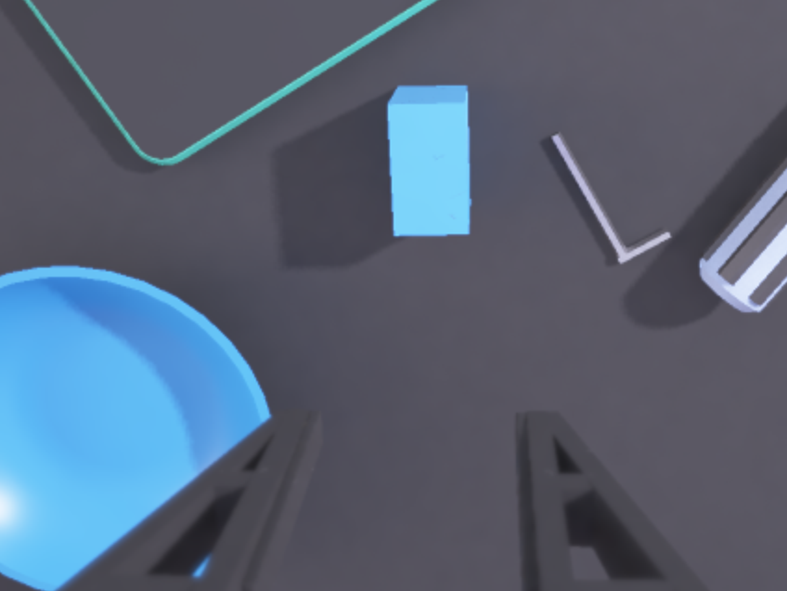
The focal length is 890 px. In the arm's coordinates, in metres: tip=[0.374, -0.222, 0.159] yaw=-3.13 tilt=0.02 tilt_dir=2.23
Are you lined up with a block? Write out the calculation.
Block: at (429, 160)
Going straight down, the gripper lands at: (449, 195)
Error right in the picture ≈ -0.005 m
Error up in the picture ≈ 0.009 m
Picture right, in the arm's axes = (cos(yaw), sin(yaw)) = (cos(-3.13), sin(-3.13)) = (-1.000, -0.012)
Picture up, in the arm's axes = (-sin(yaw), cos(yaw)) = (0.012, -1.000)
Move = error right × picture right + error up × picture up = -0.005 × (-1.000, -0.012) + 0.009 × (0.012, -1.000) = (0.005, -0.009) m
New position = tip + move = (0.374, -0.222) + (0.005, -0.009) = (0.379, -0.231) m
Length of the move = √(0.005² + (-0.009)²) = 0.010 m
Lined up (within 0.02 m)? 0.010 < 0.02, so yes
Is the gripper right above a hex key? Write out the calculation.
Hex key: at (600, 210)
Going straight down, the gripper lands at: (449, 195)
Error right in the picture ≈ 0.044 m
Error up in the picture ≈ -0.013 m
Picture right, in the arm's axes = (cos(yaw), sin(yaw)) = (cos(-3.13), sin(-3.13)) = (-1.000, -0.012)
Picture up, in the arm's axes = (-sin(yaw), cos(yaw)) = (0.012, -1.000)
Move = error right × picture right + error up × picture up = 0.044 × (-1.000, -0.012) + (-0.013) × (0.012, -1.000) = (-0.044, 0.012) m
New position = tip + move = (0.374, -0.222) + (-0.044, 0.012) = (0.330, -0.210) m
Length of the move = √((-0.044)² + 0.012²) = 0.046 m
Lined up (within 0.02 m)? 0.046 ≥ 0.02, so no
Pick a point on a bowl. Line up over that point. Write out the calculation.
Bowl: at (65, 415)
Going straight down, the gripper lands at: (449, 195)
Error right in the picture ≈ -0.125 m
Error up in the picture ≈ -0.082 m
Picture right, in the arm's axes = (cos(yaw), sin(yaw)) = (cos(-3.13), sin(-3.13)) = (-1.000, -0.012)
Picture up, in the arm's axes = (-sin(yaw), cos(yaw)) = (0.012, -1.000)
Move = error right × picture right + error up × picture up = -0.125 × (-1.000, -0.012) + (-0.082) × (0.012, -1.000) = (0.124, 0.084) m
New position = tip + move = (0.374, -0.222) + (0.124, 0.084) = (0.498, -0.138) m
Length of the move = √(0.124² + 0.084²) = 0.150 m
Lined up already (within 0.02 m)? 0.150 ≥ 0.02, so no
